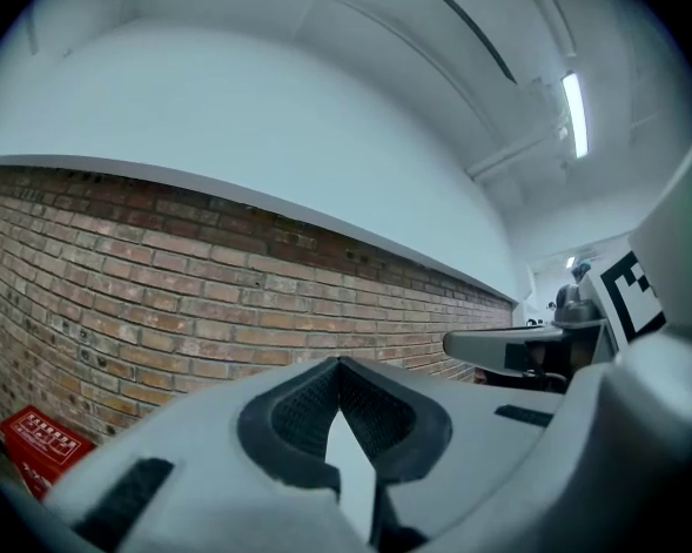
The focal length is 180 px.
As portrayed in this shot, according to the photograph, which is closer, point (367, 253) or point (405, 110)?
point (367, 253)

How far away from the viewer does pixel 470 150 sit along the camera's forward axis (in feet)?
5.64

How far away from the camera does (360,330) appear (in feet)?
2.34

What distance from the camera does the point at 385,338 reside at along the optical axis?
0.78 meters

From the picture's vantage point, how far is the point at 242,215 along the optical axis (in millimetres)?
538

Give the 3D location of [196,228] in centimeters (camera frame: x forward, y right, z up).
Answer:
(45.0, -47.8, 15.3)

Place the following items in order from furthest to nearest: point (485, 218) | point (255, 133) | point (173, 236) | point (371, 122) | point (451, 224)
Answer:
1. point (485, 218)
2. point (451, 224)
3. point (371, 122)
4. point (255, 133)
5. point (173, 236)

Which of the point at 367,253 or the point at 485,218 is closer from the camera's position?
the point at 367,253

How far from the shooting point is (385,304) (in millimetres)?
812

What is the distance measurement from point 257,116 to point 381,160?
0.60 m

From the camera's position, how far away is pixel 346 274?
2.369ft

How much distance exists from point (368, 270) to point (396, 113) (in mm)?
1342

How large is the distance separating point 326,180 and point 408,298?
0.69 m

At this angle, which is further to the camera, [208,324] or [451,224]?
[451,224]

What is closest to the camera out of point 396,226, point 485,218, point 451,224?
point 396,226

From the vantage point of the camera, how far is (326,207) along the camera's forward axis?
22.08 inches

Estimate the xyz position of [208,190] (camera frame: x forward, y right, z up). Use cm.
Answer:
(42.7, -42.5, 26.6)

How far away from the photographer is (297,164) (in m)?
0.53

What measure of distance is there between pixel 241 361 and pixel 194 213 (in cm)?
50.4

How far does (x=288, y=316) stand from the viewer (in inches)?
22.48

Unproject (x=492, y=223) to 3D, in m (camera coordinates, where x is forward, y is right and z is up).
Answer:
(1.873, 1.892, 0.659)

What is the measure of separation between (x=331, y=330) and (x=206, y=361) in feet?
1.42

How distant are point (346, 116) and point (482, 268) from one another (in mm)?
1485
